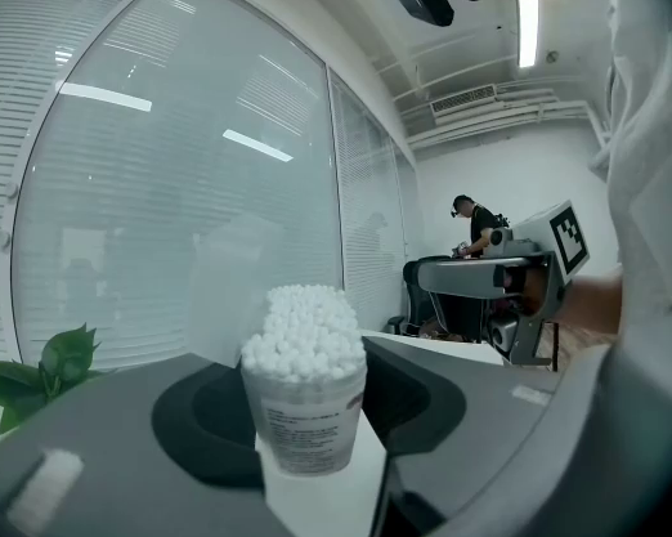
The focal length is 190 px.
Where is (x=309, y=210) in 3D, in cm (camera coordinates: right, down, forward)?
(-10.3, -23.0, 74.1)

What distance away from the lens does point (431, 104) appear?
183.9 cm

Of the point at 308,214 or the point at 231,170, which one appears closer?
the point at 231,170

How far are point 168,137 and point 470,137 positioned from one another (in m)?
3.592

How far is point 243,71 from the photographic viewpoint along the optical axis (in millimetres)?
442

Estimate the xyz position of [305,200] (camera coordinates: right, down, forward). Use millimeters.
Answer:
(-116, -267, 721)

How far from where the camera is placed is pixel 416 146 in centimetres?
245.9

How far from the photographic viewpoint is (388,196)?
4.898ft

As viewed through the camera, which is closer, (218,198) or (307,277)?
(218,198)

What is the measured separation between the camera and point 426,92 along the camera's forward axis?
2008 mm

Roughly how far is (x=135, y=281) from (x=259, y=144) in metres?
0.540

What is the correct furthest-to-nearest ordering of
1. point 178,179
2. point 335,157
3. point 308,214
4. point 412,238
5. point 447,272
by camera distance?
point 412,238 > point 335,157 > point 308,214 > point 178,179 > point 447,272

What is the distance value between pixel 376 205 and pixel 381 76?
85.61 inches

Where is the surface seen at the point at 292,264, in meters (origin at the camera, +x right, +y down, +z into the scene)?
(-0.151, -0.012, 0.671)

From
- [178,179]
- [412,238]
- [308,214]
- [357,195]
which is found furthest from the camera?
[412,238]

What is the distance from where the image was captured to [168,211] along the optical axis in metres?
0.336

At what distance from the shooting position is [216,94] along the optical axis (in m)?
0.385

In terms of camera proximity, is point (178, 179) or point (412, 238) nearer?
point (178, 179)

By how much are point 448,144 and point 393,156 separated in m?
1.579

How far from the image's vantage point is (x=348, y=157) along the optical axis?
39.78 inches

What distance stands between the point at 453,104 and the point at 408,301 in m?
2.434

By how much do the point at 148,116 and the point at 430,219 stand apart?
303.9 cm

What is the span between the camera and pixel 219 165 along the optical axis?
43.1cm
